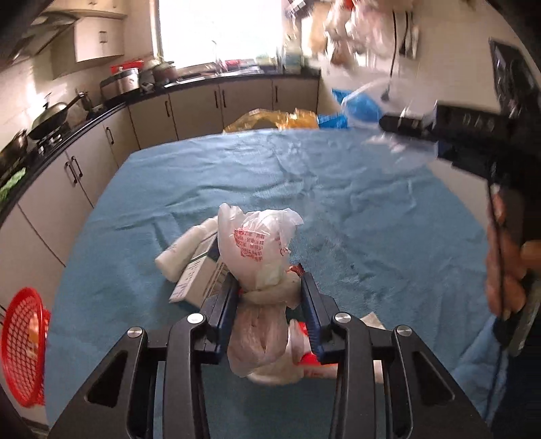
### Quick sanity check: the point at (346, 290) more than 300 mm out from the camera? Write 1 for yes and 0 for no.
0

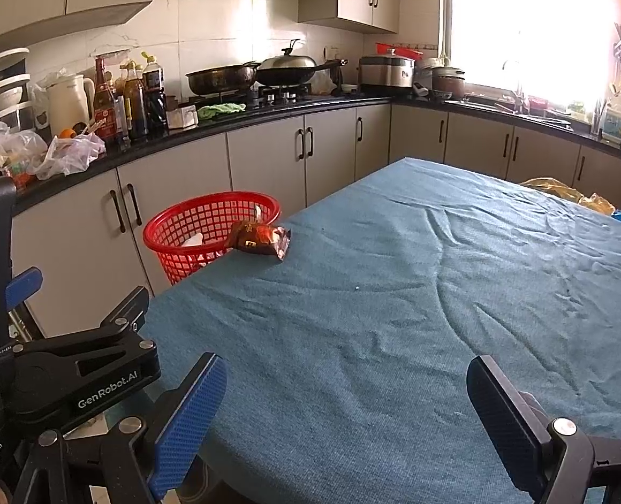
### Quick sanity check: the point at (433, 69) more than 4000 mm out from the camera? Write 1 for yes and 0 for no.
0

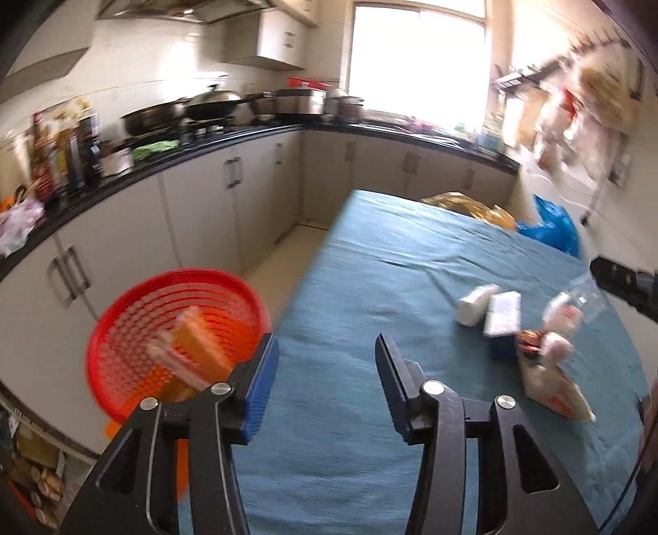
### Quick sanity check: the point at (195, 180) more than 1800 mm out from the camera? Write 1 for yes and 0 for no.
0

